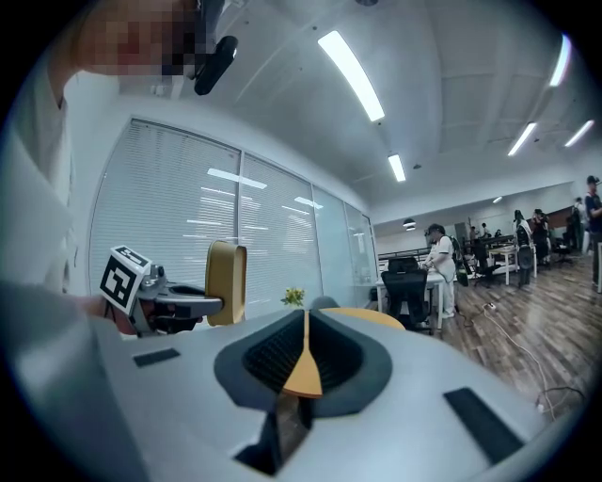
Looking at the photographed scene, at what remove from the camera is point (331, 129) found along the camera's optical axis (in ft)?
7.510

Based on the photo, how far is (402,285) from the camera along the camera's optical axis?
1390mm

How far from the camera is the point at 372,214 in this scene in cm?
451.2

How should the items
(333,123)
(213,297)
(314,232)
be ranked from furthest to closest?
(333,123), (314,232), (213,297)

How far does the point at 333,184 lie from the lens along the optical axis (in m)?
2.761

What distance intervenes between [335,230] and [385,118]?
2573 millimetres

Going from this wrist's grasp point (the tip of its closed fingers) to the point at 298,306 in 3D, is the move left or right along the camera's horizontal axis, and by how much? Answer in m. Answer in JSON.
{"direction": "left", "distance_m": 0.045}

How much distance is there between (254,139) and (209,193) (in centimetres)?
93.2

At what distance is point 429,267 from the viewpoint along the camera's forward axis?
1.785m

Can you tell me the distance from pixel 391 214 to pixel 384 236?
241.1cm

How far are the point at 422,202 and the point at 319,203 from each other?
11.914 ft

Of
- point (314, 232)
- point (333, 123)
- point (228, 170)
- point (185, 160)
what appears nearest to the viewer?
point (185, 160)

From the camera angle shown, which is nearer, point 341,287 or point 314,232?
point 314,232

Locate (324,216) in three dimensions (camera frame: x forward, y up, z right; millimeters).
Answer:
(2247, 377, 297)

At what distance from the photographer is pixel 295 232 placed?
1.695m

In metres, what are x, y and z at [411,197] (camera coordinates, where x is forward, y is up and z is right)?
(3.719, 1.345, 3.296)

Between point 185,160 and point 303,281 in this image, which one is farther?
point 303,281

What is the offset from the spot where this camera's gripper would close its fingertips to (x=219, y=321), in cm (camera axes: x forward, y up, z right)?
(9.4, -8.5, -13.9)

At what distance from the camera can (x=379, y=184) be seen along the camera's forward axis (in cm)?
405.9

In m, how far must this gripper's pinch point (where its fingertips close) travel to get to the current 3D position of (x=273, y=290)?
1.325

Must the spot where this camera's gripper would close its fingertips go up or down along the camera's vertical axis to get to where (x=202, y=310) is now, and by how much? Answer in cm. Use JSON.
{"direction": "down", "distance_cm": 5.3}

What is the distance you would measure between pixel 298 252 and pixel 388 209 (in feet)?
12.842

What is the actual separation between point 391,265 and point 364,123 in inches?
106.92

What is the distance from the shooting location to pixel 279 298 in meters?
1.354

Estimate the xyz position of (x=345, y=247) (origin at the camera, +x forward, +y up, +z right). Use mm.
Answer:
(2652, -128, 768)

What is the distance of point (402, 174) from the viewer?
8.909 ft

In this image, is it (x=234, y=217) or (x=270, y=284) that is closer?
(x=234, y=217)
